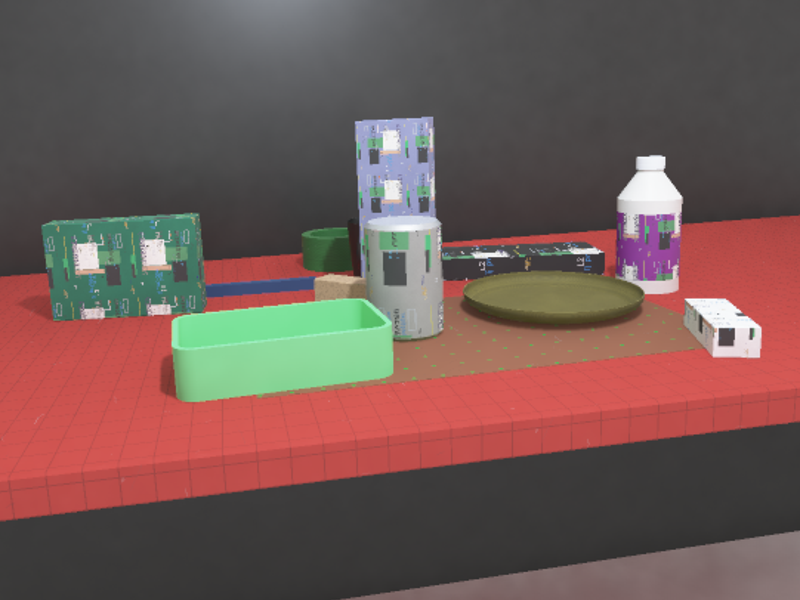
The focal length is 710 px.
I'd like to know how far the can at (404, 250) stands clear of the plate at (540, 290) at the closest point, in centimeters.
4.3
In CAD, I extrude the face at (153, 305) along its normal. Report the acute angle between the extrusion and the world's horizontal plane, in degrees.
0
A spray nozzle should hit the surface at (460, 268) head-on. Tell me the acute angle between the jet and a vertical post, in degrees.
90
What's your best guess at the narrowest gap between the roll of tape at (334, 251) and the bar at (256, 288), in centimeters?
8.9
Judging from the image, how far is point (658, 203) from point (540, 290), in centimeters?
15.7
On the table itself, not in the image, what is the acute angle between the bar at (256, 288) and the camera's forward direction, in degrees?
78
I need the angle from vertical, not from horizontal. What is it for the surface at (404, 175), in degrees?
0
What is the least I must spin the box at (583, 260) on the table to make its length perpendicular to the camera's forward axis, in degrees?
3
